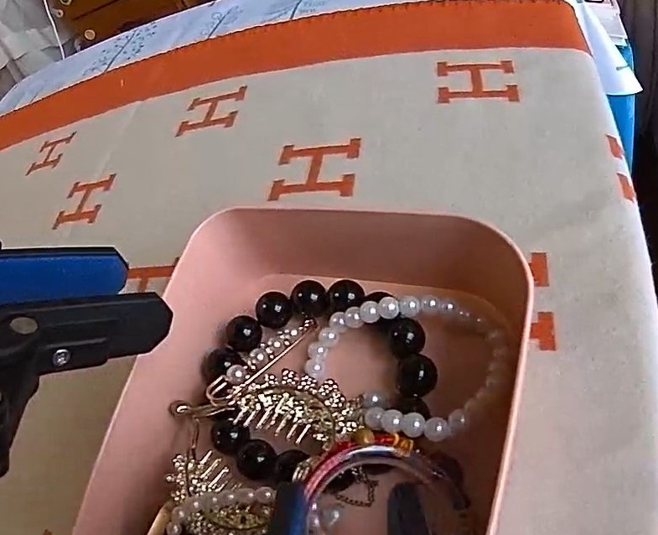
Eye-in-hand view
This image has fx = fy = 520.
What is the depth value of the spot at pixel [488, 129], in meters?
About 0.253 meters.

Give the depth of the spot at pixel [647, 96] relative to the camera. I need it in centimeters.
It's 86.9 centimeters away.

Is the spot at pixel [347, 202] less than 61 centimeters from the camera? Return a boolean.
true

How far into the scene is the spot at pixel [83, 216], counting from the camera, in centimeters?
Roughly 32.1 centimeters from the viewpoint.

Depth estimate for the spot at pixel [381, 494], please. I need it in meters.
I'd estimate 0.162 meters.

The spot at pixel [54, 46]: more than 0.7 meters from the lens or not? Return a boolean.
true

